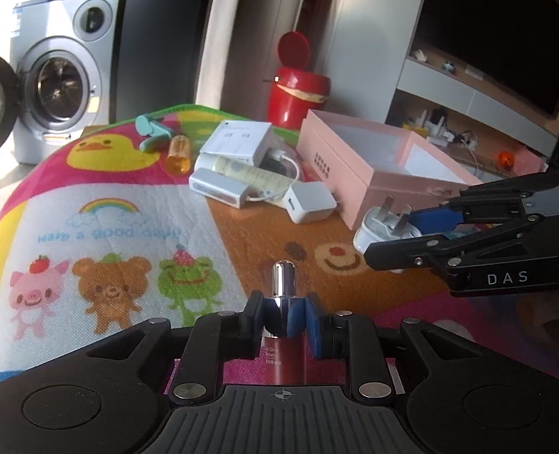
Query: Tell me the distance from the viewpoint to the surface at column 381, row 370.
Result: Estimated at 6.9 cm.
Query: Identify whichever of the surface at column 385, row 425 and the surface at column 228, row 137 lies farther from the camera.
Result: The surface at column 228, row 137 is the more distant one.
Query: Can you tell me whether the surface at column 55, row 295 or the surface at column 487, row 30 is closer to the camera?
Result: It's the surface at column 55, row 295.
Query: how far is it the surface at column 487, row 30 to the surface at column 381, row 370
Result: The distance is about 231.0 cm.
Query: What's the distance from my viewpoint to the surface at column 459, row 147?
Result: It's 208.2 cm away.
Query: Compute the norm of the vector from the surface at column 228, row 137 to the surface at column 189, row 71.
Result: It comes to 93.7 cm.
